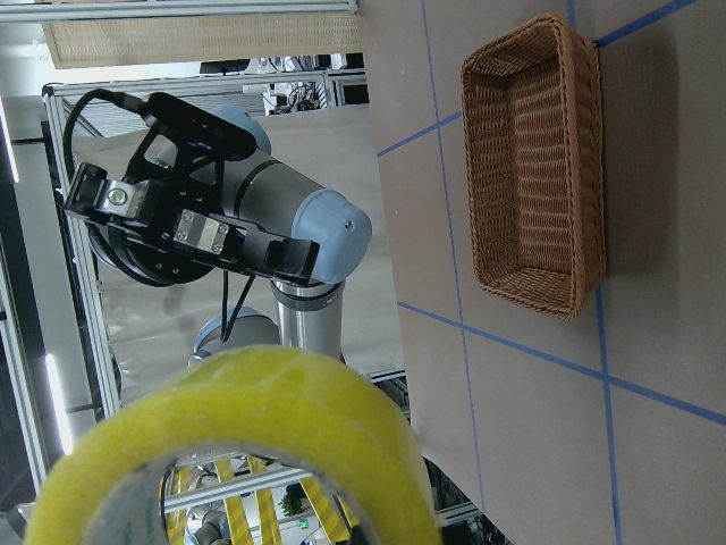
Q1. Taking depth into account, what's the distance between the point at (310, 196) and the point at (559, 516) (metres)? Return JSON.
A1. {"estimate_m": 0.694}

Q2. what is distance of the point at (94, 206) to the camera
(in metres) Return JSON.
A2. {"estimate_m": 0.325}

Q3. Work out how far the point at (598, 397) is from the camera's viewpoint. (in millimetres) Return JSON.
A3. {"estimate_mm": 699}

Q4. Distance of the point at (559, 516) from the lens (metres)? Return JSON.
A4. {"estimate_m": 0.839}

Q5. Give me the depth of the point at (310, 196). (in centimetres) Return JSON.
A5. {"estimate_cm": 46.7}

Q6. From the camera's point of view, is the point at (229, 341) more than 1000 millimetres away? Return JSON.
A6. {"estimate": false}

